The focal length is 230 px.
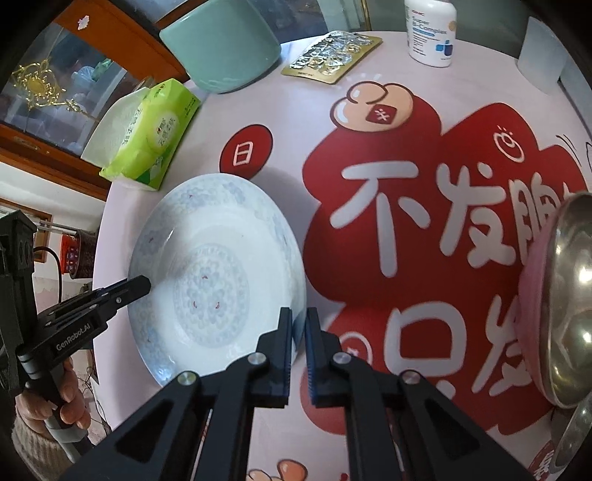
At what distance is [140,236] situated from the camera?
0.171 metres

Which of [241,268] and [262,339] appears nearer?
[262,339]

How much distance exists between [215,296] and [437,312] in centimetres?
15.5

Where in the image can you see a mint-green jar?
[221,48]

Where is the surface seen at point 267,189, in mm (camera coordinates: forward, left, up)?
(170, 23, 50)

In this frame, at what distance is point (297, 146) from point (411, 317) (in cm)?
15.1

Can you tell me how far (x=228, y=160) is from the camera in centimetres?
18.9

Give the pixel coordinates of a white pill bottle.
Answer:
(431, 32)

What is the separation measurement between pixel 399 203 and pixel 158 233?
7.77 inches

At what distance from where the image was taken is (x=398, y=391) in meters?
0.061

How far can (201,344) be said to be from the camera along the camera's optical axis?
0.525 feet

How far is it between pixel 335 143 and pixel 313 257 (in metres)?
0.090

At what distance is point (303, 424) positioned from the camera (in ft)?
0.434

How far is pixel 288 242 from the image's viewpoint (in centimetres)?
12.5

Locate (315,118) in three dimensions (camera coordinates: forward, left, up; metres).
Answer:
(0.167, -0.016, 0.116)

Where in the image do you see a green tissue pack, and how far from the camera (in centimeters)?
[147,136], 17.7 centimeters

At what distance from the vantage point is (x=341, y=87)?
0.541 feet

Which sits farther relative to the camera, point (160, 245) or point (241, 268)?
point (160, 245)

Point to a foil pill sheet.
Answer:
(333, 56)

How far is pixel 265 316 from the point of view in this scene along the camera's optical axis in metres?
0.144

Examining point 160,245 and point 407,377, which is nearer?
point 407,377
